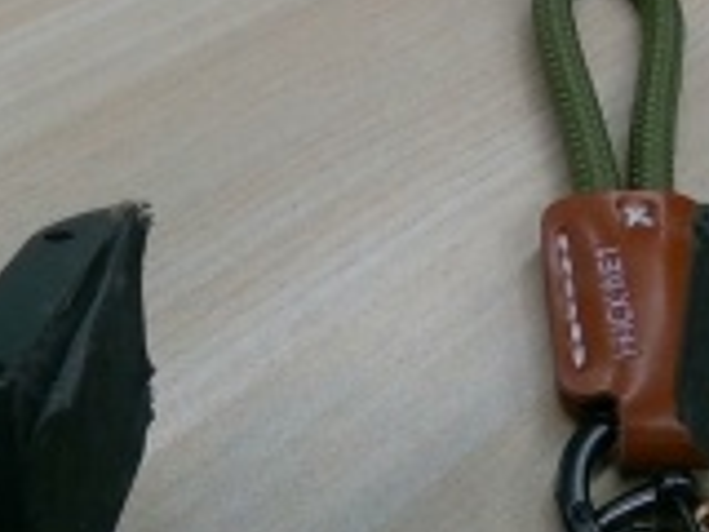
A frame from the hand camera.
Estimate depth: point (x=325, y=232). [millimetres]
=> about 144 mm
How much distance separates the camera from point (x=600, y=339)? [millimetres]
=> about 127 mm
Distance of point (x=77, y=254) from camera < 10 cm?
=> yes
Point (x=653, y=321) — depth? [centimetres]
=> about 12.7 cm
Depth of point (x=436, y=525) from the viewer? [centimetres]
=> about 12.2 cm
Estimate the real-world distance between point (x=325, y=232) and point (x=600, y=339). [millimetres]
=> about 42 mm
